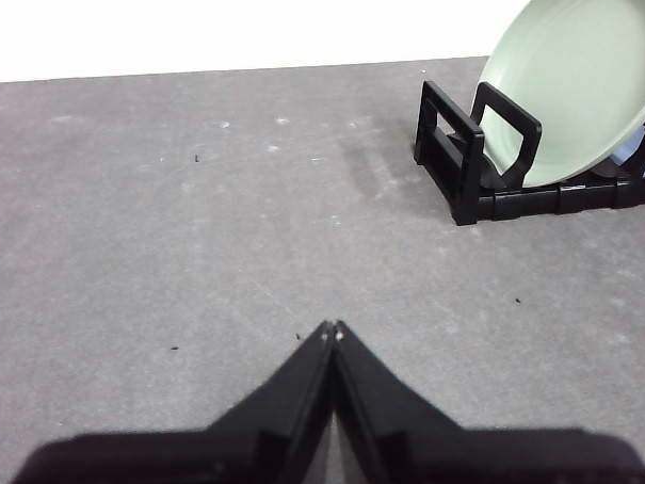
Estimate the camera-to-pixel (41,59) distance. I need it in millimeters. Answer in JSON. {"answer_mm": 639}
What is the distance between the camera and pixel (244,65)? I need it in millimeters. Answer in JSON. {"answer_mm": 691}
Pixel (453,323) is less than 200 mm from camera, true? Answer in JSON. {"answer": false}
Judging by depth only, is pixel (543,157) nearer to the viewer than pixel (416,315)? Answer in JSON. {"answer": false}
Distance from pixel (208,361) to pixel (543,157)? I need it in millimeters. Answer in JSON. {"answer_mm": 305}
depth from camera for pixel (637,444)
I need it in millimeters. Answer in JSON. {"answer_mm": 232}
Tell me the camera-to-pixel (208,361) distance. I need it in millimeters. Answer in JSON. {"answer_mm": 274}
